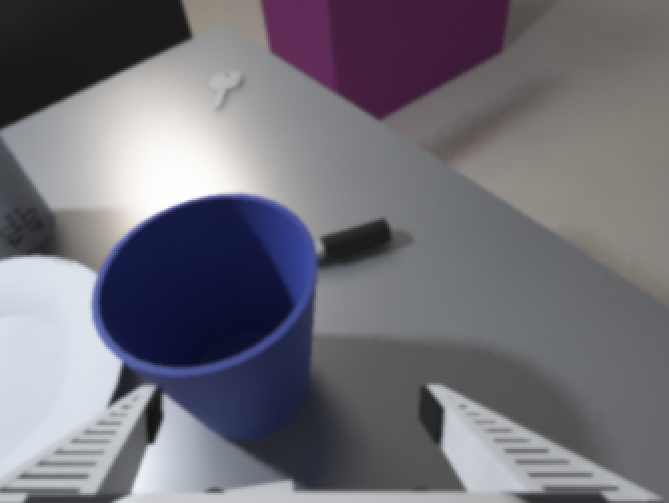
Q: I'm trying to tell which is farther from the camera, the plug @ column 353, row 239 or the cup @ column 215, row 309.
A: The plug.
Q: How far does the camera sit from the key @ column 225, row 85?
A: 45.2 centimeters.
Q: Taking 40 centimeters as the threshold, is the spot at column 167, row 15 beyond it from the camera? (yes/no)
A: Yes.
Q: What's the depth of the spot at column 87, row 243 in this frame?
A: 34.1 centimeters.
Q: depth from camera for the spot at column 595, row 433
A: 23.6 centimeters.
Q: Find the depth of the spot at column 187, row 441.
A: 24.2 centimeters.
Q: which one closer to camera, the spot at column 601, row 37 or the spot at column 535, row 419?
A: The spot at column 535, row 419.
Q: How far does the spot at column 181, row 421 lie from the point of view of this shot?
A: 24.9 centimeters.
